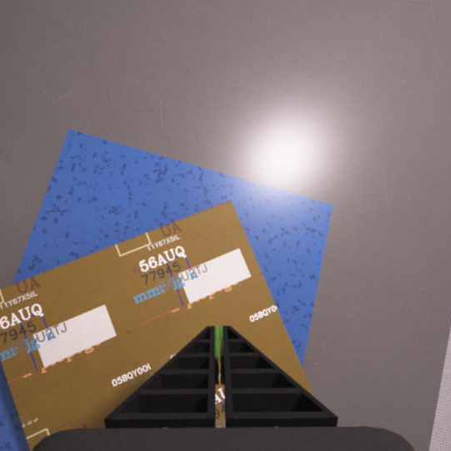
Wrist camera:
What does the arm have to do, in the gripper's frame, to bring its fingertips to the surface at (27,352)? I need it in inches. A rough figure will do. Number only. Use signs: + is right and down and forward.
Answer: [-5, 2, 1]
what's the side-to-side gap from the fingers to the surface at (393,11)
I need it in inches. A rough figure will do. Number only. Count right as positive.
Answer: 7
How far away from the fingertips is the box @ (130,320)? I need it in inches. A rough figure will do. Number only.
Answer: 3
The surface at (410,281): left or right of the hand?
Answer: right
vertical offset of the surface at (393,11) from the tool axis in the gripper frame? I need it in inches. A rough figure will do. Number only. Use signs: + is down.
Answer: -9
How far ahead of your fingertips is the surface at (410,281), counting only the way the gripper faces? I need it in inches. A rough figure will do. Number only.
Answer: 4
